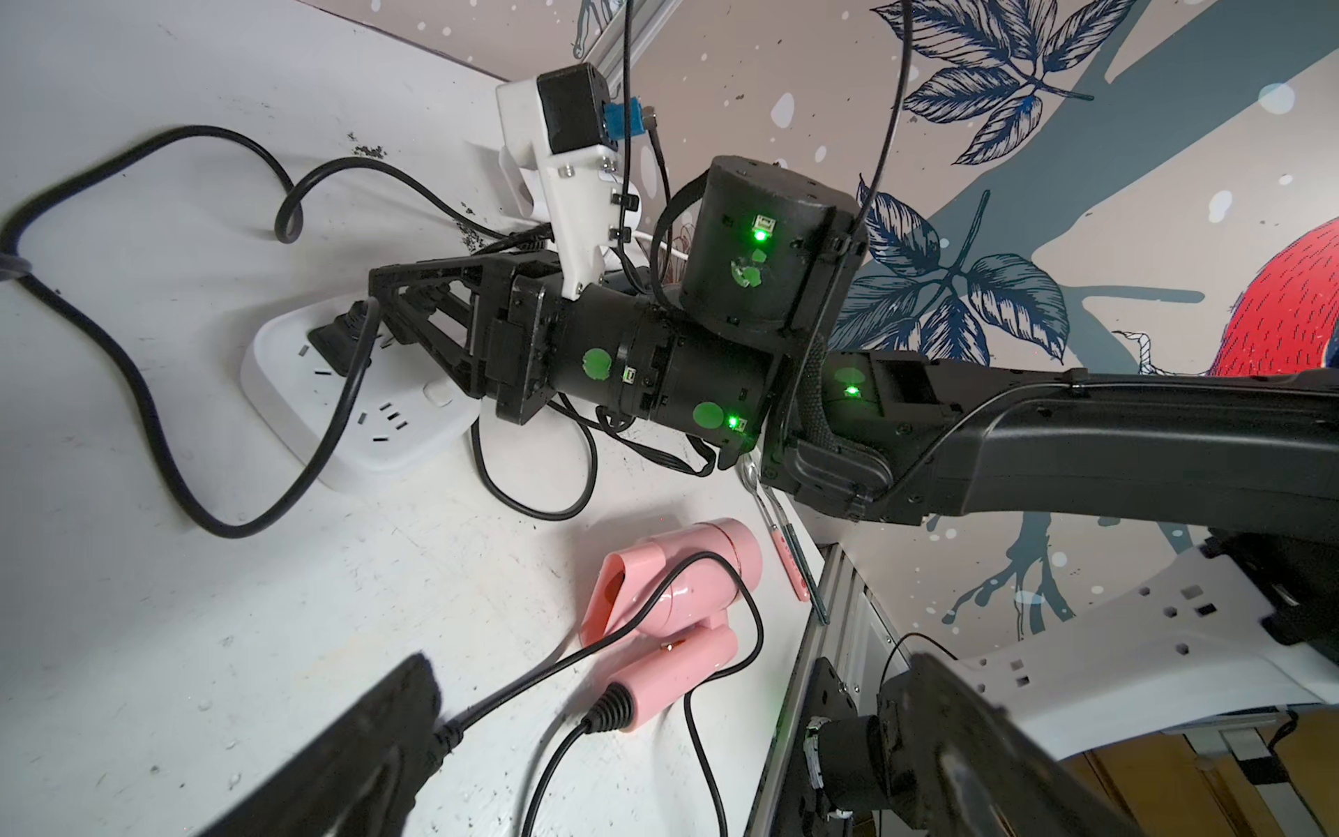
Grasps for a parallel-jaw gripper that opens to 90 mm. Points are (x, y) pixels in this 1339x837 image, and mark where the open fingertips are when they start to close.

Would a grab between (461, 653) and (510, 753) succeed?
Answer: No

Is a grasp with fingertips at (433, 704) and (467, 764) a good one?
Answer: Yes

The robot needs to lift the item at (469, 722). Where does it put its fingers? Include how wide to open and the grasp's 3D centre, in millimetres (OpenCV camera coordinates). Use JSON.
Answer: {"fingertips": [[429, 697], [476, 769]], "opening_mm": 42, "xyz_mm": [-108, 153, 237]}

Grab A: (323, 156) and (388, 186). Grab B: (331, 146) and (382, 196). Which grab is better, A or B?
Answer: B

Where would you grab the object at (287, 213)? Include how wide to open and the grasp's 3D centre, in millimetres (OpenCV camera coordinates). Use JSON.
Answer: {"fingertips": [[311, 156], [347, 193]], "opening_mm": 29, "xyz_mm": [-236, -153, 329]}

